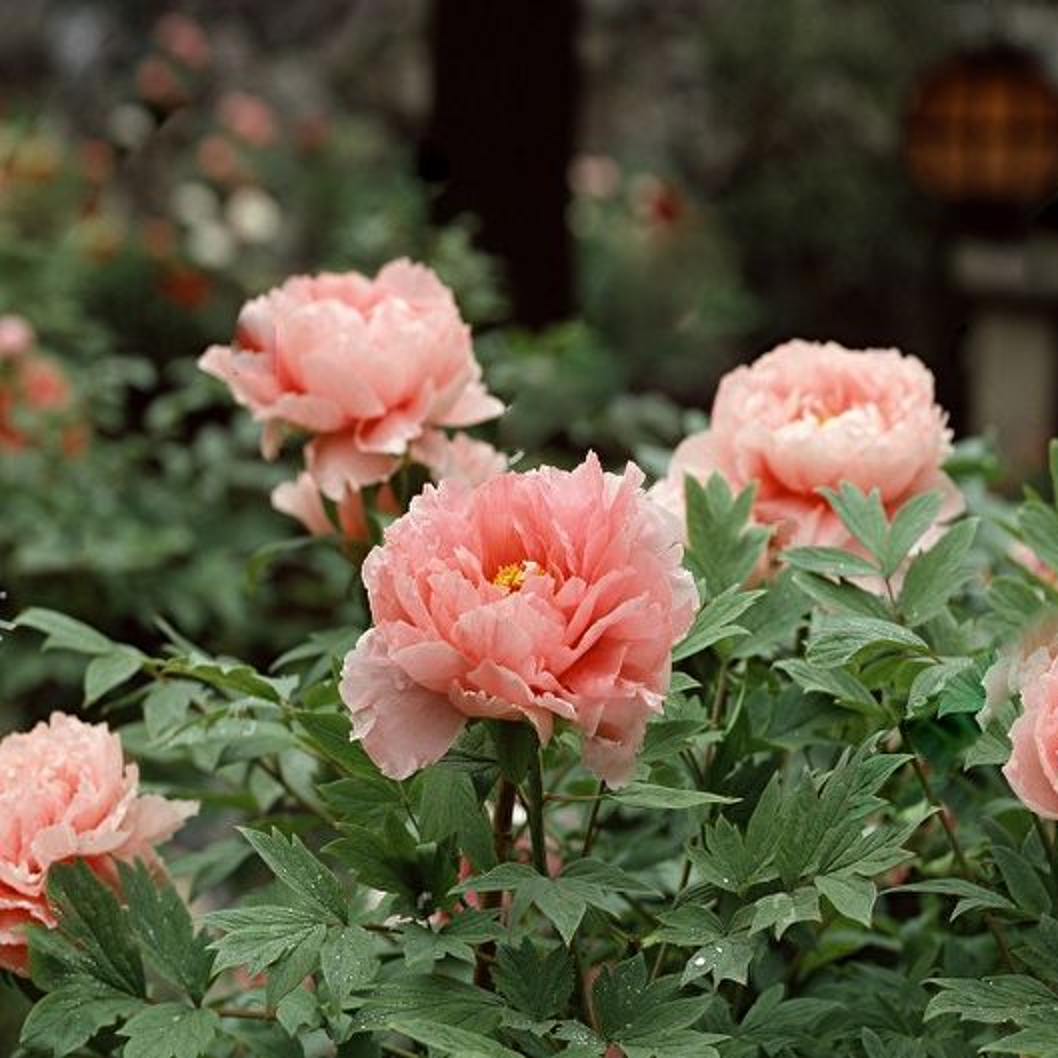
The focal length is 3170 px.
Tell me the distance from the camera to the green leaf at <429, 1005>. (in m) Leave out the unit. -> 1.45
What's the distance to the serrated green leaf at <665, 797> from the camera position? (in m) Leave out the unit. -> 1.48
What's the camera depth reading for the peony bloom at <523, 615>? (in m) Leave out the unit. -> 1.40
How much distance separates the camera from the flower stem at <953, 841>? (in m) Leave out the unit. -> 1.59
How far is the spot at <13, 767> from me, looking through this camera? (in m) Leave out the unit. -> 1.63
Find the depth of the spot at <737, 831>. (in m) Leave out the unit. -> 1.50
